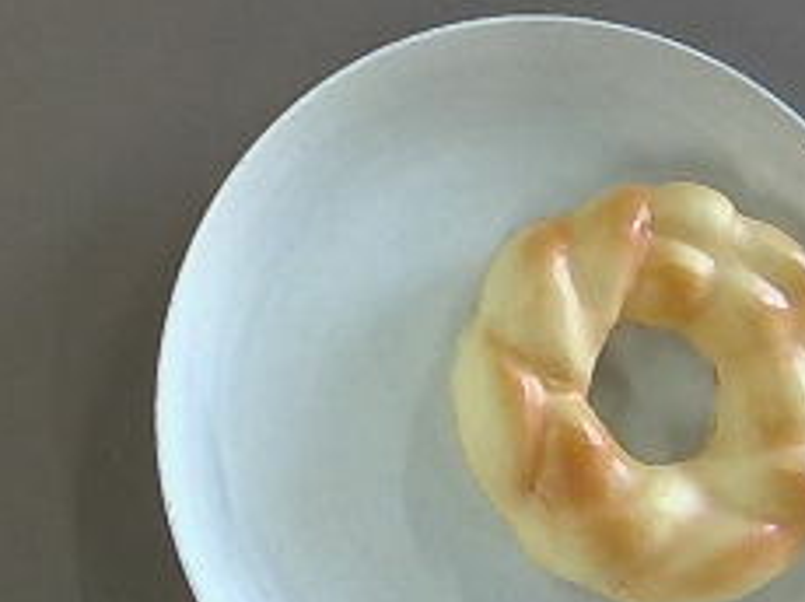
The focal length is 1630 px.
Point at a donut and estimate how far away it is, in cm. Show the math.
Location: (687, 533)
Endpoints: (568, 214), (754, 587)
Size in pixels = sqrt((754 - 568)^2 + (587 - 214)^2) = 417 px
Real size: about 10.0 cm
Distance from the camera = focal length * real size / size in pixels = 1630 * 10.0 / 417 = 39.1 cm
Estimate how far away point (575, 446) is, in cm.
39.0
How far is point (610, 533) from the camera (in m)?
0.387
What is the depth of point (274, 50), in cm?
42.8
